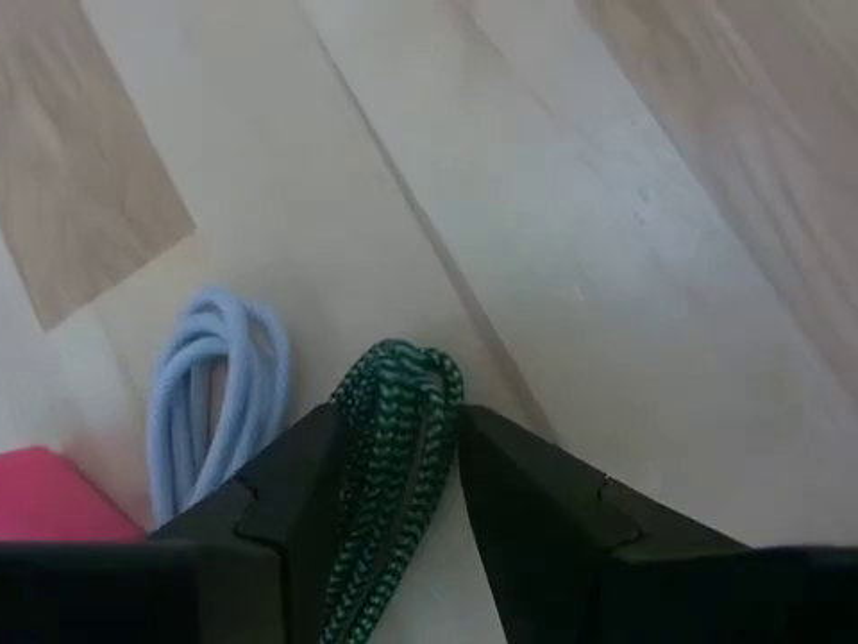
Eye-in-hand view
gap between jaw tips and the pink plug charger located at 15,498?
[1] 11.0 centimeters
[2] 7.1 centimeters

[2] 7.1 centimeters

